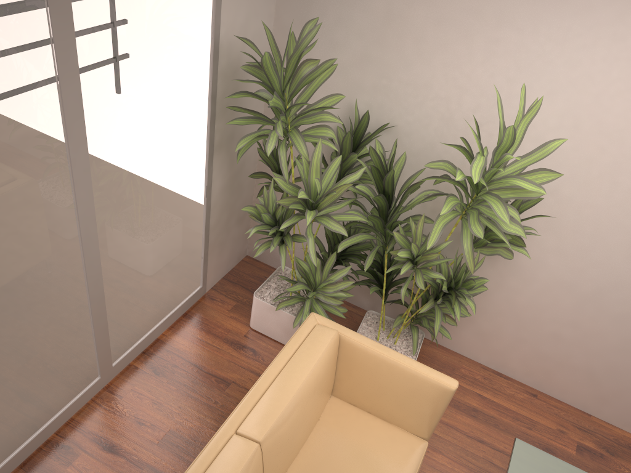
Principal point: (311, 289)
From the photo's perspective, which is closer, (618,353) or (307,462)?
(307,462)

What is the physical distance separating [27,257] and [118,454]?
1280 millimetres

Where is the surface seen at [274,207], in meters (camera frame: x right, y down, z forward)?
(-0.22, -0.48, 3.20)

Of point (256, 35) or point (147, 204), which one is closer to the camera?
point (147, 204)

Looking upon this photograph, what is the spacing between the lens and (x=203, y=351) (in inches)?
144

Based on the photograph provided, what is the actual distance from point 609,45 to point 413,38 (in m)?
0.97

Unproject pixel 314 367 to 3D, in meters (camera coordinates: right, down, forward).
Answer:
(0.01, 0.38, 2.63)

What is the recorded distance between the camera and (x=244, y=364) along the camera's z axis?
364 cm

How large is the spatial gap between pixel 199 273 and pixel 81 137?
165cm

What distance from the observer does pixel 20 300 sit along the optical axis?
237cm

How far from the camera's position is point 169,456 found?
120 inches

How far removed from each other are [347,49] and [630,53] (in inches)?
58.0

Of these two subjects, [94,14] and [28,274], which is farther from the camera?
[28,274]

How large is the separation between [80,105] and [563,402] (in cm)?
355

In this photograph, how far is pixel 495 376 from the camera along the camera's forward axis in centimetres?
395

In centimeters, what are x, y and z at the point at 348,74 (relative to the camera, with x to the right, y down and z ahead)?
(22, -130, 328)

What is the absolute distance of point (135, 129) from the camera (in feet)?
8.46

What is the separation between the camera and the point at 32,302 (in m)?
2.45

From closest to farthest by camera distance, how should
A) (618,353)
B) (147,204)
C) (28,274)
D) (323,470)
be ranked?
(28,274) → (323,470) → (147,204) → (618,353)

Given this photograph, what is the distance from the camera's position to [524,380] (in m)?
3.93

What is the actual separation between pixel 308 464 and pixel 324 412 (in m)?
0.34

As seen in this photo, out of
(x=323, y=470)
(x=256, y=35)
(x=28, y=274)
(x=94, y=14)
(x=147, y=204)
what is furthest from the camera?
(x=256, y=35)

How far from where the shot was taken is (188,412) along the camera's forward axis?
329 centimetres
